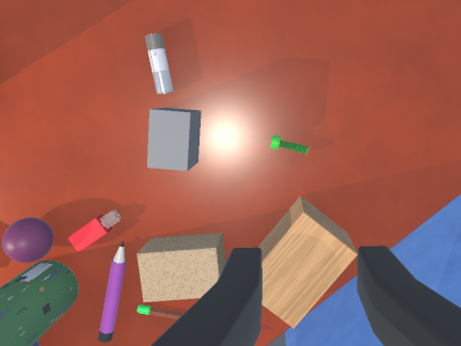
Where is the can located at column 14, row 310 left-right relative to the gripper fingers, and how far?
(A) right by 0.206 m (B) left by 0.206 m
B
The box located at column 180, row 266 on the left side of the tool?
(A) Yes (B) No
A
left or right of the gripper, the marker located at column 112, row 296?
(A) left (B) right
A
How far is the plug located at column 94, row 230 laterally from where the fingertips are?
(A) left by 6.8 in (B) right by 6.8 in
A
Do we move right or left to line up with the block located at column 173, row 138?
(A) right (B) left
B
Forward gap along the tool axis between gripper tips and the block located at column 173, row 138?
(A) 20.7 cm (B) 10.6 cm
A
